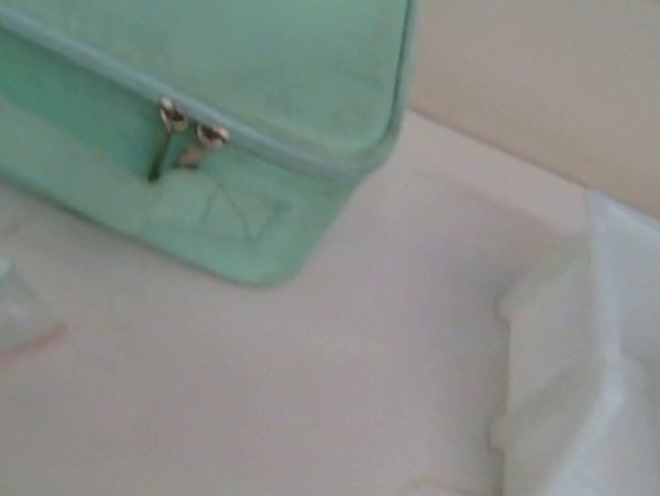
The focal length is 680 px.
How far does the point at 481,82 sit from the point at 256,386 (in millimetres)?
330

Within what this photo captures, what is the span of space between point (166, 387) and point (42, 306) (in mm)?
61

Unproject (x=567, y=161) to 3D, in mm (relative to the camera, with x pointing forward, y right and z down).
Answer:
(574, 187, -67)

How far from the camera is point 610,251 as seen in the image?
37.9 centimetres

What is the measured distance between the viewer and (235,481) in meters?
0.260

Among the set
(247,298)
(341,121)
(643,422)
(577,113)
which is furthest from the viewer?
(577,113)

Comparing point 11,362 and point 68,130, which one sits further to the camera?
point 68,130

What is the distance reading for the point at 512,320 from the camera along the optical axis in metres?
0.396

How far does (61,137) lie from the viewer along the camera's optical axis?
25.3 centimetres

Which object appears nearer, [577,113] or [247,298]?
[247,298]

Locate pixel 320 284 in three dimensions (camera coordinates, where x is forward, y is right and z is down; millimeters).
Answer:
(352, -6, 19)

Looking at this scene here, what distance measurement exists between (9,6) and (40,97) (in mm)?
34

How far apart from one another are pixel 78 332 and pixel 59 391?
0.029m

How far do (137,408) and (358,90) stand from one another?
0.168m

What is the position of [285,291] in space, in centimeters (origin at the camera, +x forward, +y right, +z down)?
(33.8, -2.2, 2.2)

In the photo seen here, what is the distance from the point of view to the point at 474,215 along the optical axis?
0.459 metres

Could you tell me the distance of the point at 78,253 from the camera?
11.58 inches

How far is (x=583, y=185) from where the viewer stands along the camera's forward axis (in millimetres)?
588

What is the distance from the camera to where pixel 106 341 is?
0.272 metres

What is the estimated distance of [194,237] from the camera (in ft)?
0.986

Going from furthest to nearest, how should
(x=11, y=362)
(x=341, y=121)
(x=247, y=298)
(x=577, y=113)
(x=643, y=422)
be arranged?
(x=577, y=113) > (x=643, y=422) > (x=247, y=298) > (x=341, y=121) > (x=11, y=362)

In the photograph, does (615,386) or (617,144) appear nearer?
(615,386)

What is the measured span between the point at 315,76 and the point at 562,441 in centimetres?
18.7
